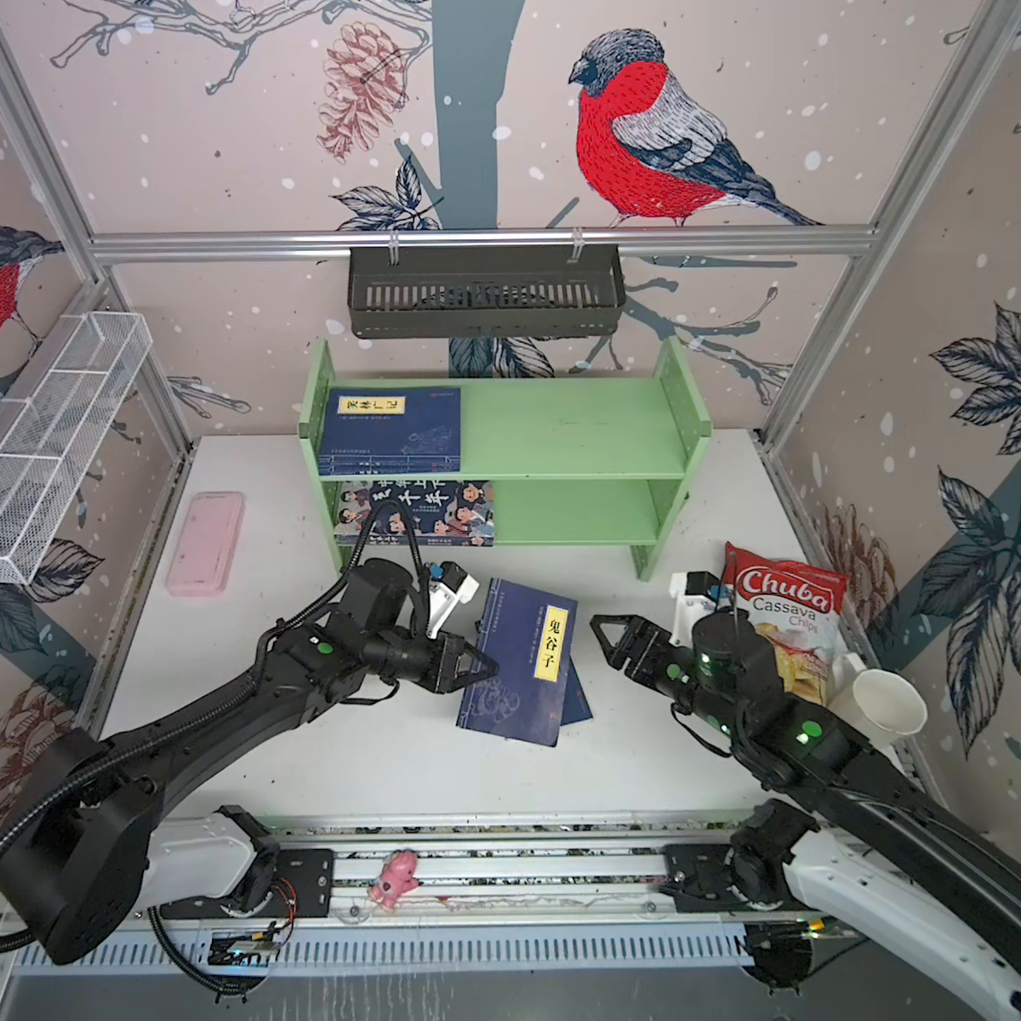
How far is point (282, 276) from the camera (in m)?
1.012
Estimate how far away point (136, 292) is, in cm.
101.8
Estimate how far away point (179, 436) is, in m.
1.229
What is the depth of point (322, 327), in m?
1.084
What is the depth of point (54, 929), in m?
0.404
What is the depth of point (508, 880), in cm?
75.9
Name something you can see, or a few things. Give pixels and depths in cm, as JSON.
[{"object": "aluminium mounting rail", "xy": [596, 874], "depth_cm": 76.0}, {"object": "black hanging wire basket", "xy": [415, 293], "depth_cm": 107.7}, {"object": "pink pencil case", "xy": [211, 525], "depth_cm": 107.1}, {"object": "pink pig toy", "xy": [399, 877], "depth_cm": 73.3}]
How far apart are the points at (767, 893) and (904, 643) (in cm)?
46.7
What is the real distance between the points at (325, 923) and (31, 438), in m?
0.697
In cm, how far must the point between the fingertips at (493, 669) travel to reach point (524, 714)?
6.4
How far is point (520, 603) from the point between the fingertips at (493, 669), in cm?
8.7
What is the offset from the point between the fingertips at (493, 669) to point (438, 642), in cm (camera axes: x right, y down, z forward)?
-6.8, -4.9, -6.6
